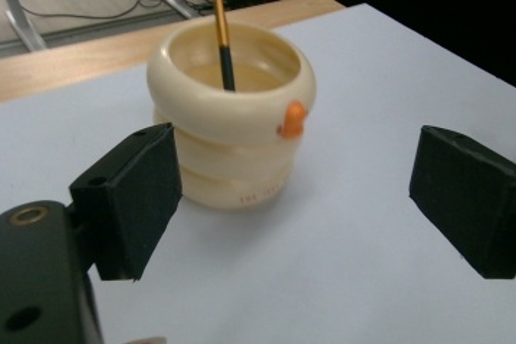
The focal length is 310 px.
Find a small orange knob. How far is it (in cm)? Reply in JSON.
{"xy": [293, 120], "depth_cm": 17.0}
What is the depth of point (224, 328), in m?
0.179
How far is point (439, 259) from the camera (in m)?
0.237
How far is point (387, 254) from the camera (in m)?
0.231
